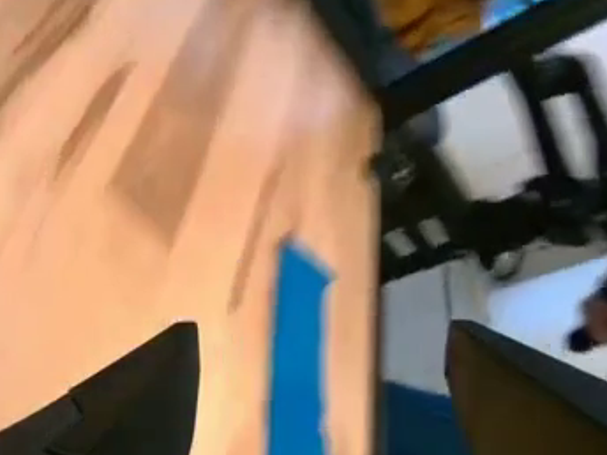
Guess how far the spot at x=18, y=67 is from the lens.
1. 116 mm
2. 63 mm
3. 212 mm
3. 212 mm

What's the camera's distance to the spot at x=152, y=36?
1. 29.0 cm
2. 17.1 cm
1. 29.0 cm

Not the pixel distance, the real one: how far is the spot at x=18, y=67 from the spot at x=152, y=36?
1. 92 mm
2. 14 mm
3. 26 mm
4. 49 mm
1. 92 mm

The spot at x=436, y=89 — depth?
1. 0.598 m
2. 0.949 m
1. 0.598 m

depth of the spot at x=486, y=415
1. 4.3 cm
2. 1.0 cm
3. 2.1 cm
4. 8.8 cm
4. 8.8 cm

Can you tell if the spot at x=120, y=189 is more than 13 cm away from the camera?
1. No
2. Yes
2. Yes

